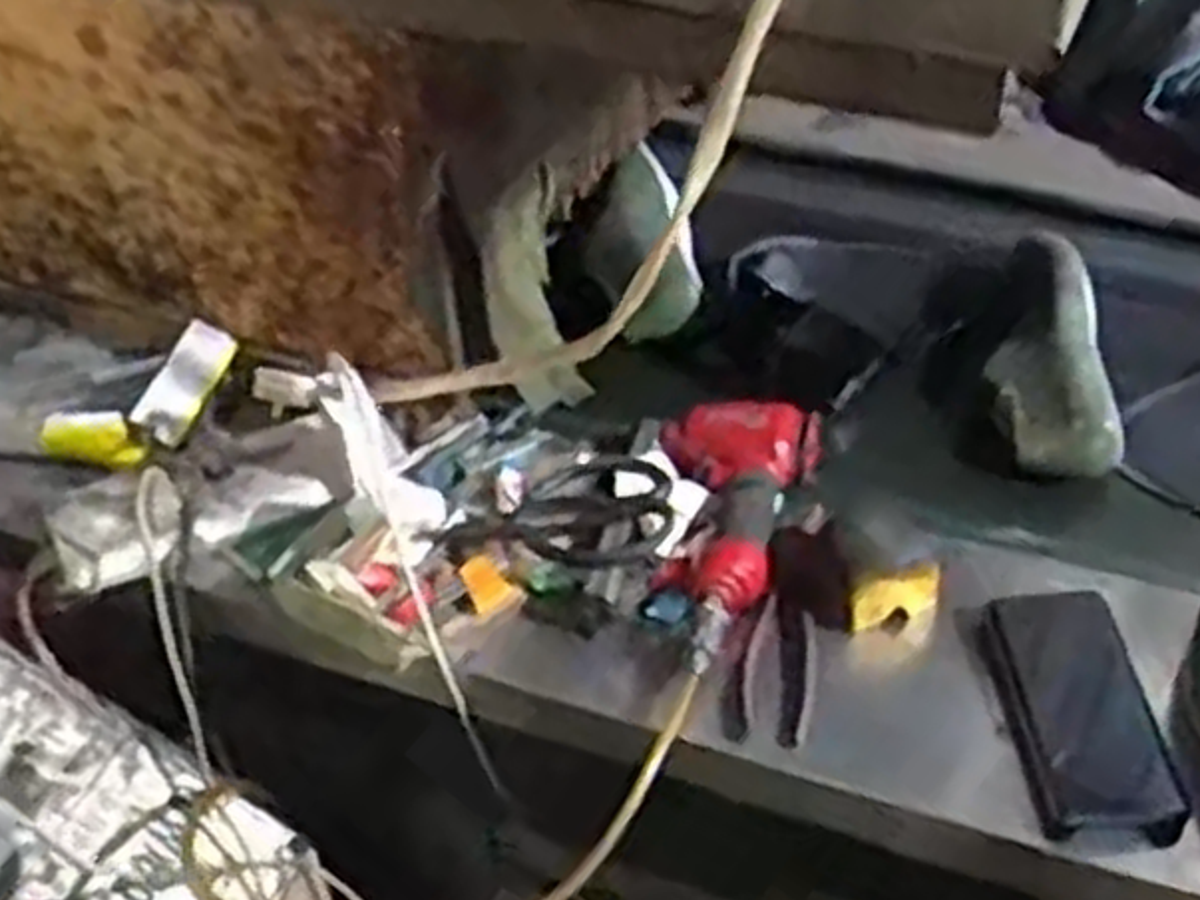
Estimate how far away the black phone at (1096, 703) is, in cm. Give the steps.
Edges: (1063, 592), (1155, 847)
Physical size across the view ~ 15.9 cm
Size in pixels = sqrt((1155 - 1063)**2 + (847 - 592)**2) = 271 px
Focal length ~ 1420 px
Depth = focal length * physical size / size in pixels = 1420 * 15.9 / 271 = 83.3 cm
